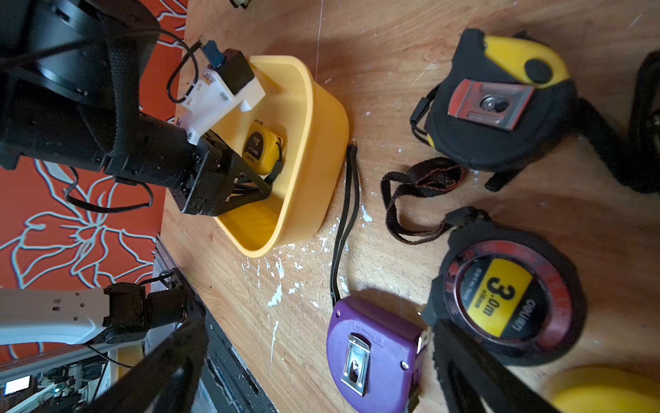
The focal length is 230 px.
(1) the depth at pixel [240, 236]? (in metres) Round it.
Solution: about 0.23 metres
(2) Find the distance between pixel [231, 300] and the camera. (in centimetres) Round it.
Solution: about 36 centimetres
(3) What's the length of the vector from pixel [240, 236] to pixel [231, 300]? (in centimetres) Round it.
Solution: about 17 centimetres
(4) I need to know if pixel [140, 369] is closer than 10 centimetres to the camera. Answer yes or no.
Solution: yes
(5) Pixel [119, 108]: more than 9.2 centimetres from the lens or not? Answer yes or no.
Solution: yes
